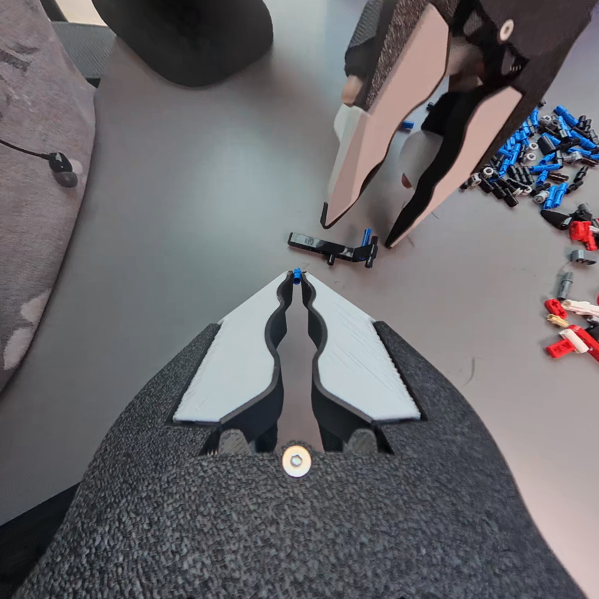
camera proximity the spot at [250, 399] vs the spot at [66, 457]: the spot at [250, 399]
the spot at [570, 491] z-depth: 15.7 cm
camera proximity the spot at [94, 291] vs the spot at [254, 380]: the spot at [254, 380]
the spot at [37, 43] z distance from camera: 17.2 cm
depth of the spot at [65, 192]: 17.7 cm
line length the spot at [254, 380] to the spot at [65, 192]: 20.9 cm
